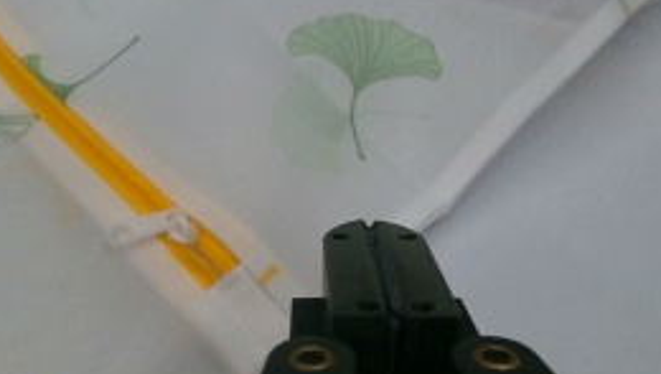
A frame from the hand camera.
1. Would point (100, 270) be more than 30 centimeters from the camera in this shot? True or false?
false
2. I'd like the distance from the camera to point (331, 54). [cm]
22.3 centimeters
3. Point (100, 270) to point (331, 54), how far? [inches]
4.7 inches
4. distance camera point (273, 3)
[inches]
9.8 inches
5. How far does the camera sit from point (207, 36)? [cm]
23.8 centimeters
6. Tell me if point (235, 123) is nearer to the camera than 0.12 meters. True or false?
false
